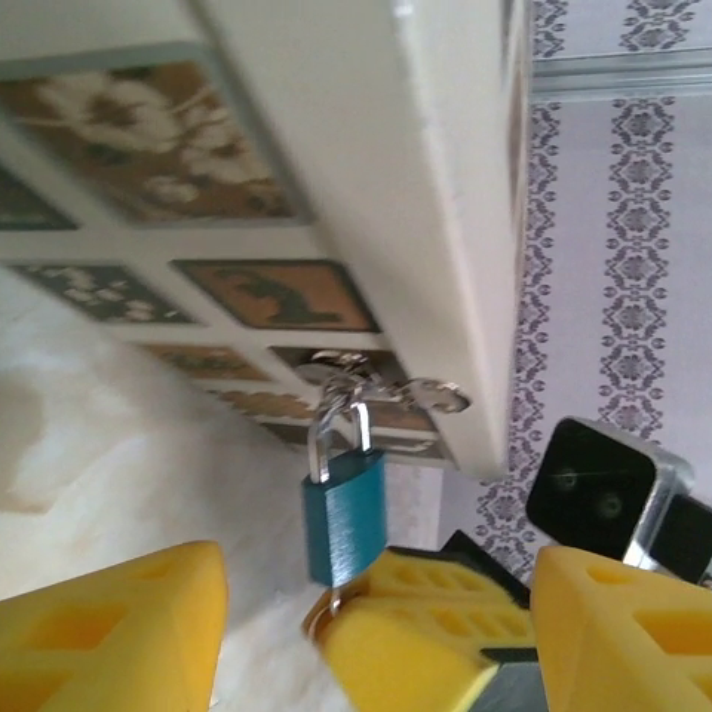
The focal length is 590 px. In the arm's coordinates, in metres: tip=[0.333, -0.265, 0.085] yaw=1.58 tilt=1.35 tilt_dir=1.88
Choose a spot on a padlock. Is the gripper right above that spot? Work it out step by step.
Padlock: at (343, 488)
Going straight down, the gripper lands at: (14, 524)
Offset right in the picture ≈ 0.033 m
Offset up in the picture ≈ 0.001 m
Picture right, in the arm's axes = (cos(yaw), sin(yaw)) = (cos(1.58), sin(1.58)) = (-0.009, 1.000)
Picture up, in the arm's axes = (-sin(yaw), cos(yaw)) = (-1.000, -0.009)
Move = offset right × picture right + offset up × picture up = 0.033 × (-0.009, 1.000) + 0.001 × (-1.000, -0.009) = (-0.001, 0.033) m
Target = tip + move = (0.333, -0.265) + (-0.001, 0.033) = (0.332, -0.232) m
Distance to move = √((-0.001)² + 0.033²) = 0.033 m
Lined up (within 0.02 m)? 0.033 ≥ 0.02, so no
